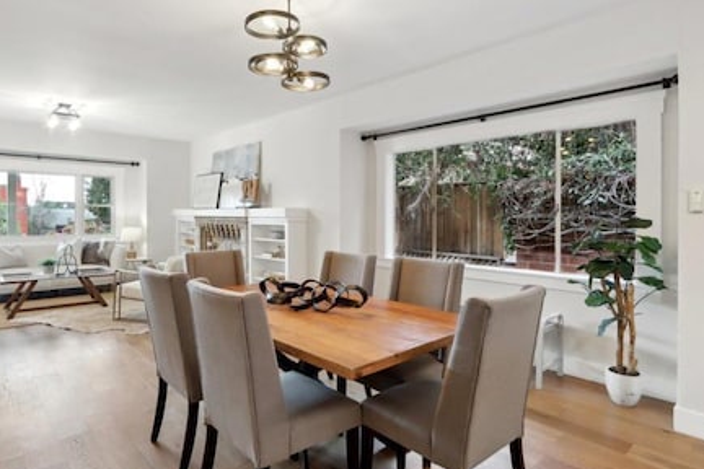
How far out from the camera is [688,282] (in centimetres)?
258

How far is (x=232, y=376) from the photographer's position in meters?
1.57

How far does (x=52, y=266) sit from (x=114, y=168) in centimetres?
218

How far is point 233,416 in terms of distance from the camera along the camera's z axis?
1627 mm

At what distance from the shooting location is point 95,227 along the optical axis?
675cm

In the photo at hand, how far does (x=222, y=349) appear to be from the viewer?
1578 mm

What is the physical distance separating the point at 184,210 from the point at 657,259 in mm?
5679

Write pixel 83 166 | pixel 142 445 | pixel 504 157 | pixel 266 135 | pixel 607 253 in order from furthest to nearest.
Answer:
pixel 83 166
pixel 266 135
pixel 504 157
pixel 607 253
pixel 142 445

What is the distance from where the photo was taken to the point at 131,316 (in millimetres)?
4889

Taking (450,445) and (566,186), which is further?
(566,186)

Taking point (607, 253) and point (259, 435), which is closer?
point (259, 435)

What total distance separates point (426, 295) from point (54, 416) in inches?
91.8

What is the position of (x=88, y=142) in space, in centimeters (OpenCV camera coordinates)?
(-387, -136, 619)

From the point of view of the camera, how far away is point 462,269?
2.65m

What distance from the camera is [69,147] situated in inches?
237

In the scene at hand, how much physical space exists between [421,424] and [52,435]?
2049mm

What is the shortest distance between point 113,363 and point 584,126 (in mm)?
4000

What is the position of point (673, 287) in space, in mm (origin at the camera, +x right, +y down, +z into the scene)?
(2014, 325, 2945)

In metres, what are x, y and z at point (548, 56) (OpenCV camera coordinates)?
(1.32, -1.21, 3.04)

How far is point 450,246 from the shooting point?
4215mm

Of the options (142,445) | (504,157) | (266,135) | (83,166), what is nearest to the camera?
(142,445)

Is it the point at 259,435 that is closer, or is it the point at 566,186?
the point at 259,435

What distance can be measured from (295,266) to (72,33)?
9.59 ft
